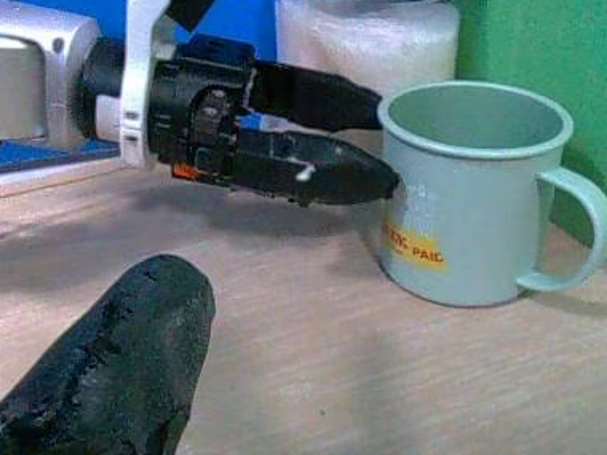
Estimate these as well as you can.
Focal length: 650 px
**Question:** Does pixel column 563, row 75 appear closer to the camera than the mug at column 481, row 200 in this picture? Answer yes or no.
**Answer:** no

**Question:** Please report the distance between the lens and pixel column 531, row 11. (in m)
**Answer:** 0.320m

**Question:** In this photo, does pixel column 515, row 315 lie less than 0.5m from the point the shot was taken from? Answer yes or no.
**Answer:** yes

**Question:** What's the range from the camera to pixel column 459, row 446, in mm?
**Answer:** 226mm

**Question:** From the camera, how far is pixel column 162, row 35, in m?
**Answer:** 0.270m

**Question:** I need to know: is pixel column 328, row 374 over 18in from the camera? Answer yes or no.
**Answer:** no

